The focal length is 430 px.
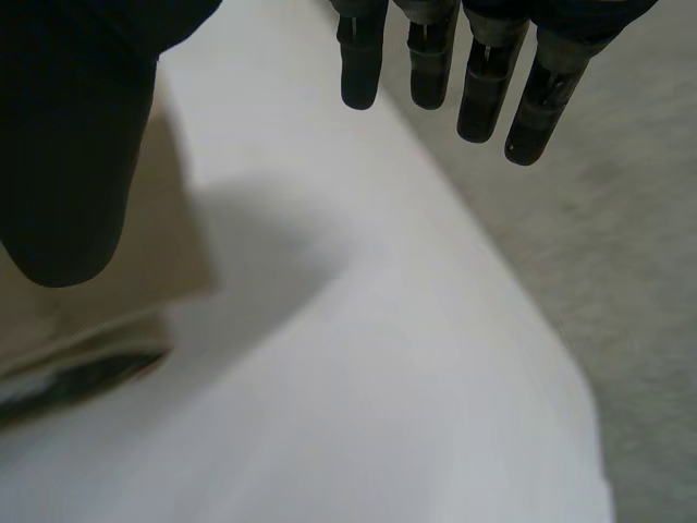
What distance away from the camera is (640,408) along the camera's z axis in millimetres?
585

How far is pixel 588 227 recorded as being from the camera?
1.754 ft

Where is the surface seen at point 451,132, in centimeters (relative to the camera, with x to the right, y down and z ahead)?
(14.0, -16.5, 56.4)

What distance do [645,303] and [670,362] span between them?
0.09 m

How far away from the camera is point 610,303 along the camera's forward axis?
1.820 ft

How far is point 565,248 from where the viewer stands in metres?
0.56

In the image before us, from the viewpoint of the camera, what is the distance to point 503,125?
0.54m

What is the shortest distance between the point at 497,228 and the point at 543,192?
0.07 meters

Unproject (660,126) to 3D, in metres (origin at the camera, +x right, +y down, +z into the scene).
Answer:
(0.349, -0.145, 0.469)

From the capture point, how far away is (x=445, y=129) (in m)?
0.57

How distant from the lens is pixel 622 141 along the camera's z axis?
489 mm

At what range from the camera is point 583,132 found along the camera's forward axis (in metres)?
0.50

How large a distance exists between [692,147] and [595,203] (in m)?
0.11

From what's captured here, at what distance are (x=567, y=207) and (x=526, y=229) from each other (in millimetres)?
56

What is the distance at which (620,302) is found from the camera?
0.55 meters

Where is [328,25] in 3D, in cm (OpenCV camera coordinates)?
(-2.1, -30.2, 55.4)

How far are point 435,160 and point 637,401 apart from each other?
17.01 inches
